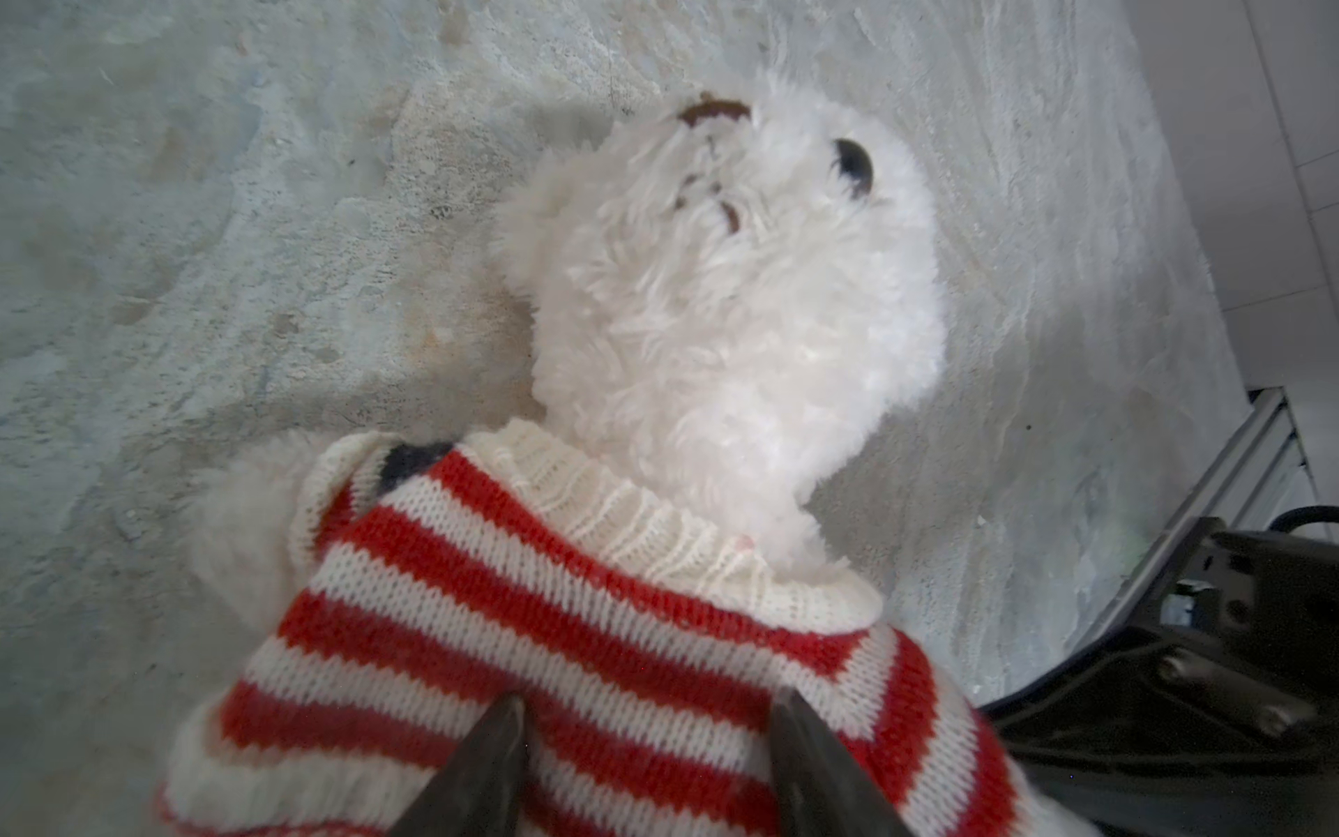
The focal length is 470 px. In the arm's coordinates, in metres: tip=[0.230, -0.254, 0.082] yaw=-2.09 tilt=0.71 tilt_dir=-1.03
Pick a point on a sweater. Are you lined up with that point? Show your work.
Sweater: pixel (579, 616)
Going straight down, the gripper lands at: (642, 716)
Error right in the image ≈ -0.013 m
Error up in the image ≈ 0.019 m
Image right, in the arm's axes = (cos(yaw), sin(yaw)) = (cos(-2.09), sin(-2.09)) = (-0.496, -0.868)
Image up, in the arm's axes = (-sin(yaw), cos(yaw)) = (0.868, -0.496)
Move = error right × image right + error up × image up = -0.013 × (-0.496, -0.868) + 0.019 × (0.868, -0.496) = (0.023, 0.002) m
Goal = tip + move = (0.230, -0.254) + (0.023, 0.002) = (0.253, -0.252) m
Distance to move = √(0.023² + 0.002²) = 0.023 m
Lined up (within 0.02 m)? 0.023 ≥ 0.02, so no
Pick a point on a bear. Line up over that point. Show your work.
Bear: pixel (724, 290)
Going straight down, the gripper lands at: (642, 716)
Error right in the image ≈ 0.015 m
Error up in the image ≈ 0.083 m
Image right, in the arm's axes = (cos(yaw), sin(yaw)) = (cos(-2.09), sin(-2.09)) = (-0.496, -0.868)
Image up, in the arm's axes = (-sin(yaw), cos(yaw)) = (0.868, -0.496)
Move = error right × image right + error up × image up = 0.015 × (-0.496, -0.868) + 0.083 × (0.868, -0.496) = (0.065, -0.054) m
Goal = tip + move = (0.230, -0.254) + (0.065, -0.054) = (0.295, -0.308) m
Distance to move = √(0.065² + (-0.054)²) = 0.085 m
Already lined up (within 0.02 m)? 0.085 ≥ 0.02, so no
